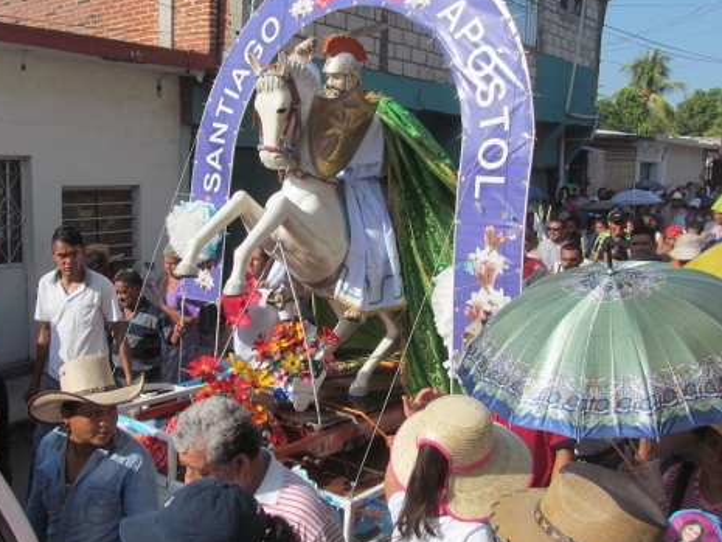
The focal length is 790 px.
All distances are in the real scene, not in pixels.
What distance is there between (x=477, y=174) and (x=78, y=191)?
5.43 metres

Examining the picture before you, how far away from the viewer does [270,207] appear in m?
4.58

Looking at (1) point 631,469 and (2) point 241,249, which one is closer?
(1) point 631,469

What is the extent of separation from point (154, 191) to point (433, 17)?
5260 millimetres

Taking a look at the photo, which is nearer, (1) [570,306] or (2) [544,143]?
(1) [570,306]

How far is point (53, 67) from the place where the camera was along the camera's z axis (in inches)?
304

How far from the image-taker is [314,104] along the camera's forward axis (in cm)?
474

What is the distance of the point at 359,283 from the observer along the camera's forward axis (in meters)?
4.91

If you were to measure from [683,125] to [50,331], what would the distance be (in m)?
45.2

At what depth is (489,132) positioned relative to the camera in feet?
13.6

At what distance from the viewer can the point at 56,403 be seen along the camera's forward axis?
2732 millimetres

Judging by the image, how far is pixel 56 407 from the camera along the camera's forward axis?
9.09 feet

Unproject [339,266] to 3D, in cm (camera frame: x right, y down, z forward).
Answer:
(-14, -3, 498)

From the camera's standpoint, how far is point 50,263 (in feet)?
25.8

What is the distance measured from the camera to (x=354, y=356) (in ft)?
20.4

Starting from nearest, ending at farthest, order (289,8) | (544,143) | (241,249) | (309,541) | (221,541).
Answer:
(221,541)
(309,541)
(241,249)
(289,8)
(544,143)

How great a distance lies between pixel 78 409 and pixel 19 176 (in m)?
5.73

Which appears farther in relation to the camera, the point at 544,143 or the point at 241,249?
the point at 544,143

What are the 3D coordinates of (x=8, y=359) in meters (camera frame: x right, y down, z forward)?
(-3.45, 0.87, 7.59)

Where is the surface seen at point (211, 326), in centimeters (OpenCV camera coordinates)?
(-155, 58, 814)

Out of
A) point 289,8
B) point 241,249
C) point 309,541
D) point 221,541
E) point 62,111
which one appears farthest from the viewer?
point 62,111

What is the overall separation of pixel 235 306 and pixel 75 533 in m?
2.65

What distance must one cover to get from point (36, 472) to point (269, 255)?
2.64 metres
